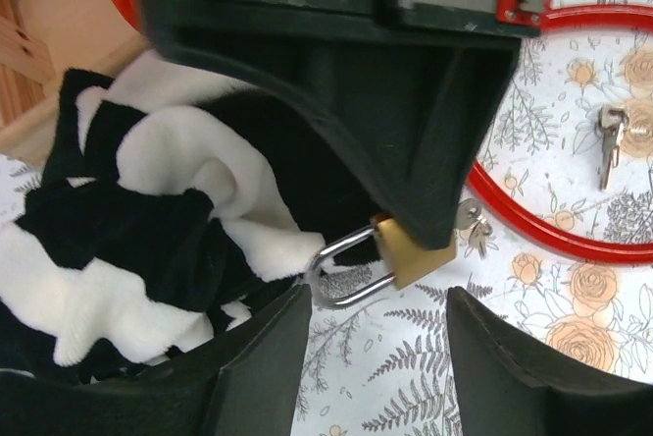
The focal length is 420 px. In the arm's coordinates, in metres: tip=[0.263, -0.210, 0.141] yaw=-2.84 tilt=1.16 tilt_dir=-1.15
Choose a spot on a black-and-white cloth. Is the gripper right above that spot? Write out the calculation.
Black-and-white cloth: pixel (115, 295)
Where the gripper would land: (433, 323)
Error right in the image ≈ -0.151 m
Error up in the image ≈ 0.008 m
Image right, in the arm's axes = (cos(yaw), sin(yaw)) = (cos(-2.84), sin(-2.84)) = (-0.955, -0.297)
Image up, in the arm's axes = (-sin(yaw), cos(yaw)) = (0.297, -0.955)
Move = error right · image right + error up · image up = -0.151 · (-0.955, -0.297) + 0.008 · (0.297, -0.955) = (0.147, 0.037) m
Target = tip + move = (0.263, -0.210) + (0.147, 0.037) = (0.410, -0.173) m
Length of the move = √(0.147² + 0.037²) = 0.152 m
Lined up (within 0.02 m)? 0.152 ≥ 0.02, so no
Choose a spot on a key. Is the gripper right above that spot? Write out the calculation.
Key: pixel (470, 224)
Where the gripper would land: (433, 323)
Error right in the image ≈ 0.027 m
Error up in the image ≈ 0.063 m
Image right, in the arm's axes = (cos(yaw), sin(yaw)) = (cos(-2.84), sin(-2.84)) = (-0.955, -0.297)
Image up, in the arm's axes = (-sin(yaw), cos(yaw)) = (0.297, -0.955)
Move = error right · image right + error up · image up = 0.027 · (-0.955, -0.297) + 0.063 · (0.297, -0.955) = (-0.007, -0.068) m
Target = tip + move = (0.263, -0.210) + (-0.007, -0.068) = (0.256, -0.278) m
Length of the move = √((-0.007)² + (-0.068)²) = 0.068 m
Lined up (within 0.02 m)? 0.068 ≥ 0.02, so no
